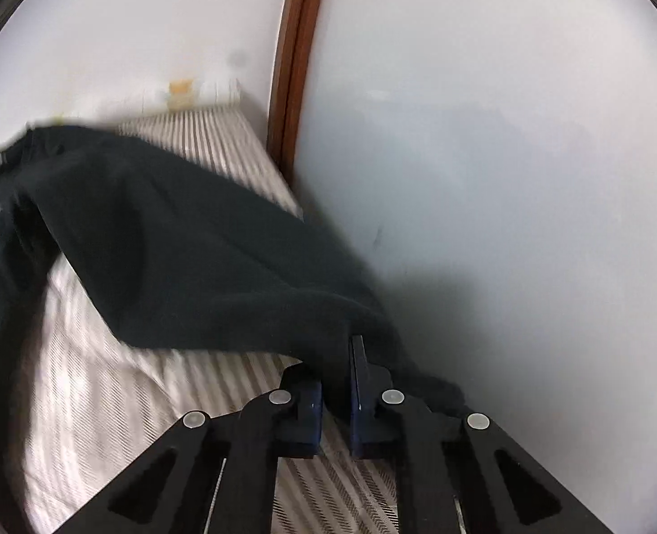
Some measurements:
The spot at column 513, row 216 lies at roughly 18.1 centimeters from the camera.
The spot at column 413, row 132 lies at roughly 25.6 centimeters from the camera.
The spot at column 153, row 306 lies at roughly 13.0 centimeters from the camera.
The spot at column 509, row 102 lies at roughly 15.7 centimeters from the camera.
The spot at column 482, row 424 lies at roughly 6.0 centimeters from the camera.
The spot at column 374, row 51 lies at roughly 27.1 centimeters from the camera.
